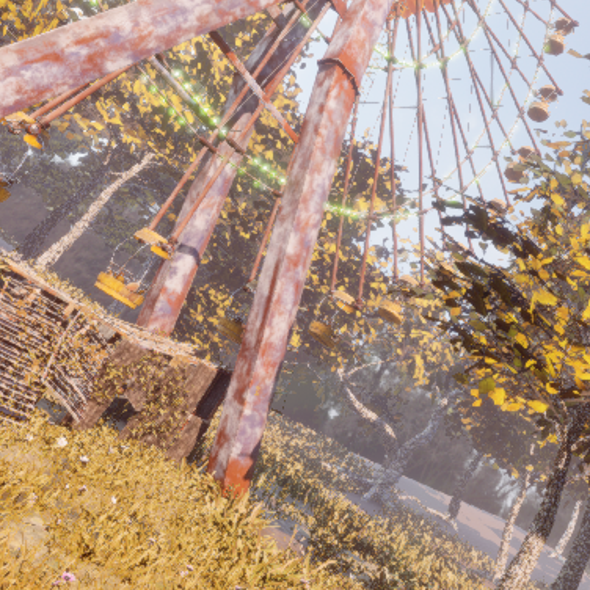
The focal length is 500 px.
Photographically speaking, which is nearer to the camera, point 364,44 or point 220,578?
point 220,578

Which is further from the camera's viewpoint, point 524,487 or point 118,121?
point 524,487

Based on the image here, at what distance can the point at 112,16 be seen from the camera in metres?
12.6

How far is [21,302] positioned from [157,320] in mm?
9360

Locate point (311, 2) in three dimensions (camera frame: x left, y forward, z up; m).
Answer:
(-0.84, 22.93, 14.16)

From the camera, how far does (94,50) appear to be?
40.4 feet

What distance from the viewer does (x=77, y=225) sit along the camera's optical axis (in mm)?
53417

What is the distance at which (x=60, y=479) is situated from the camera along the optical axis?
12.4 metres

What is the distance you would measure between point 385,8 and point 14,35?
17691 mm

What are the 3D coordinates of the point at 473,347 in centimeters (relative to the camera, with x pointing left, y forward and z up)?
(-514, 1404, -144)

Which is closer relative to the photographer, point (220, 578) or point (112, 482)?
point (220, 578)

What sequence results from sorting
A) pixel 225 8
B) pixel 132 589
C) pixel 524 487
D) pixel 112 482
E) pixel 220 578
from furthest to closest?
pixel 524 487 → pixel 225 8 → pixel 112 482 → pixel 220 578 → pixel 132 589

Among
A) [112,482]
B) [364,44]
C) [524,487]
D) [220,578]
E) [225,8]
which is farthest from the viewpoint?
[524,487]

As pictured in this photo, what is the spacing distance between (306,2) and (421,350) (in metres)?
48.6

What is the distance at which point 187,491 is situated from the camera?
17379 mm

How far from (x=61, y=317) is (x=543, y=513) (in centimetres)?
1462

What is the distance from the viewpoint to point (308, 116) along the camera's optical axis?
18678 mm

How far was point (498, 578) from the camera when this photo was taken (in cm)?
4827

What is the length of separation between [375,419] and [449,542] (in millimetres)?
14741

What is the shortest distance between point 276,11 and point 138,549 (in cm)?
2121

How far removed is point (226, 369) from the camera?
809 inches

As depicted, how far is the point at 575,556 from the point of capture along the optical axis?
26.7 meters

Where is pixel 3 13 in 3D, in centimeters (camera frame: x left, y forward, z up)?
(1187, 2115, 1174)
